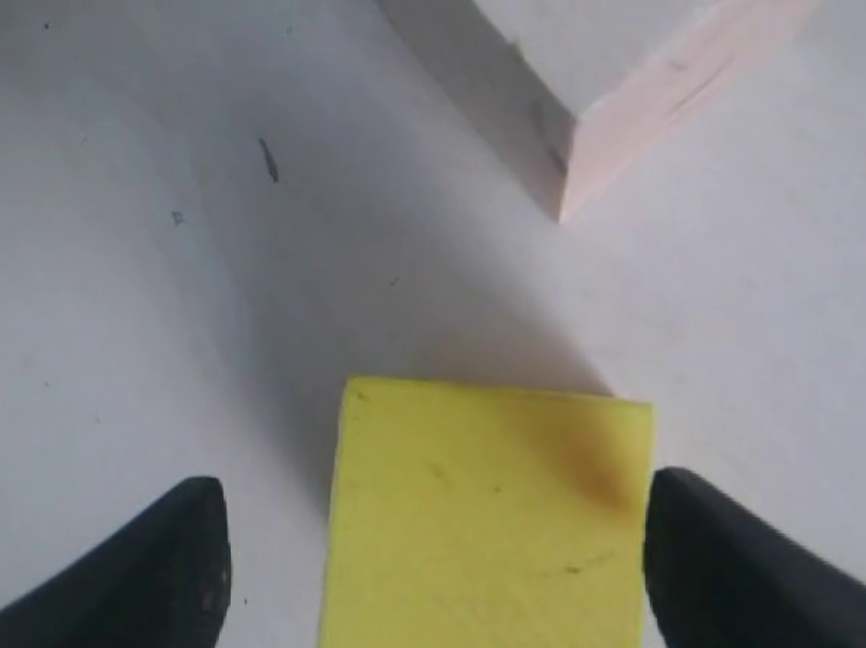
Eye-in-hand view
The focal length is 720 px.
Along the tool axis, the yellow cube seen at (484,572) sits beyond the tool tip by 1 cm.
